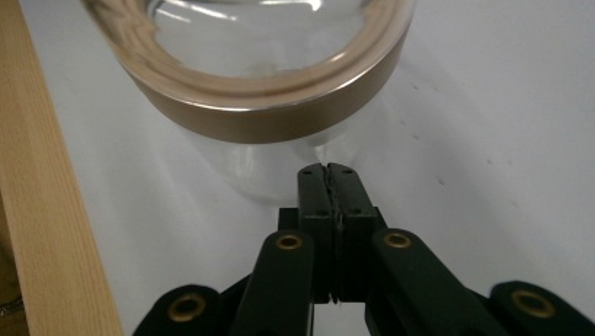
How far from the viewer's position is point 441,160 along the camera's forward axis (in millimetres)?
158

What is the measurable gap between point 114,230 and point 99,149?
0.149 ft

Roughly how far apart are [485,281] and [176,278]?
0.457 feet

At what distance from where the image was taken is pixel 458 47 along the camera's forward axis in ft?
0.59

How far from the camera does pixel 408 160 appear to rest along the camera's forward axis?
0.521 feet

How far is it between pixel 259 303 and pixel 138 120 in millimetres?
151

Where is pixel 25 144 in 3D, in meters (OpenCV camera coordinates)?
(-0.154, -0.013, 0.178)

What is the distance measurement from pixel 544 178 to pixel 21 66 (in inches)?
11.81

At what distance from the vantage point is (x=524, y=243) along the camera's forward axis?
0.14 meters

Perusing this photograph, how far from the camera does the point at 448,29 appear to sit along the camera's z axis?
7.19 inches

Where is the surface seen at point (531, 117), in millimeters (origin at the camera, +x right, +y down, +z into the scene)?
(122, -27, 164)

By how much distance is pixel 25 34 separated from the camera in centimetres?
19.8

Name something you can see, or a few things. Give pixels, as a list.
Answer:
- jar (266, 114)

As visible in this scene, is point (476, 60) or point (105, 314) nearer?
point (105, 314)

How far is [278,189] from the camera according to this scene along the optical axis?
15.5 cm

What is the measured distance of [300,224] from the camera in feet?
0.26

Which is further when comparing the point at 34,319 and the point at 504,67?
the point at 504,67

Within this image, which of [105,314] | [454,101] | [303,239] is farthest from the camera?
[454,101]
